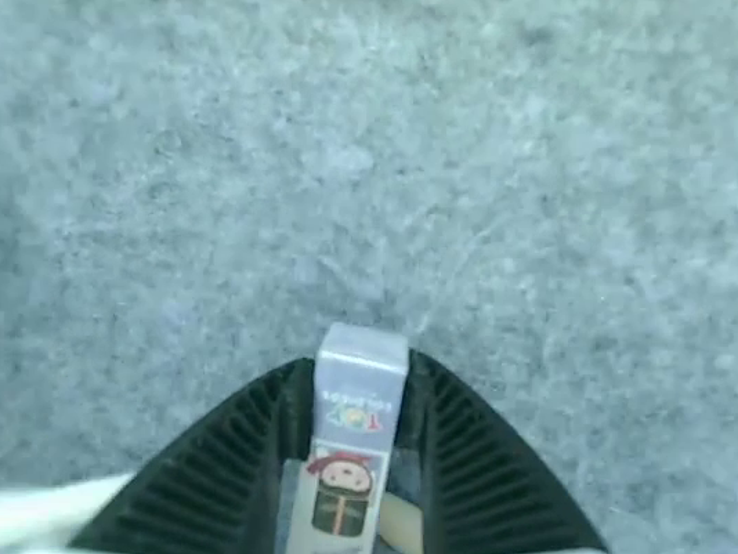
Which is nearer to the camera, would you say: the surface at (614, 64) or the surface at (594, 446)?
The surface at (614, 64).
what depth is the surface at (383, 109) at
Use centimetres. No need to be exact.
Its depth is about 13 cm.
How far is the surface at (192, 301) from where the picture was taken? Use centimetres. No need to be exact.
15 cm.
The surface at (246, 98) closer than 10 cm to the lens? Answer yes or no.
No.
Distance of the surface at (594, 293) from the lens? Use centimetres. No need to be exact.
Its depth is about 14 cm.
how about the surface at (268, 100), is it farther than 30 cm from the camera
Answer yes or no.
No.
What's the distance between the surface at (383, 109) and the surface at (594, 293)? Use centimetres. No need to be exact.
~6 cm
